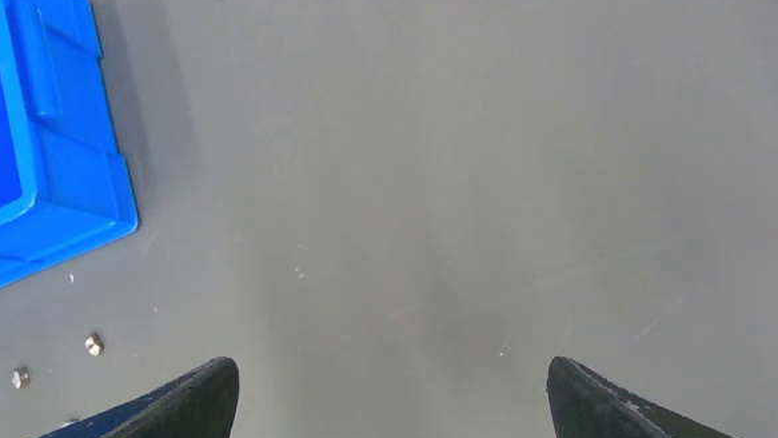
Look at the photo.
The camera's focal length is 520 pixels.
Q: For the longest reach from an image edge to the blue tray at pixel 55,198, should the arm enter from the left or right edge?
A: right
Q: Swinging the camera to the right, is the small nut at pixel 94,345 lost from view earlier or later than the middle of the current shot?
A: earlier
